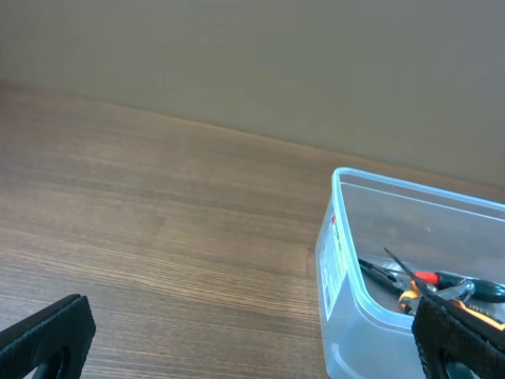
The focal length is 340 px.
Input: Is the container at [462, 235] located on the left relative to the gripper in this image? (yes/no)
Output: No.
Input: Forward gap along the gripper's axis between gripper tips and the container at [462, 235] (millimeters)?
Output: ~232 millimeters.
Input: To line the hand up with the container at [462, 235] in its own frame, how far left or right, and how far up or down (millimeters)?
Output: 219 millimeters right / 128 millimeters down.
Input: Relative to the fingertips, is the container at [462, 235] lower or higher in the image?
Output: Higher.
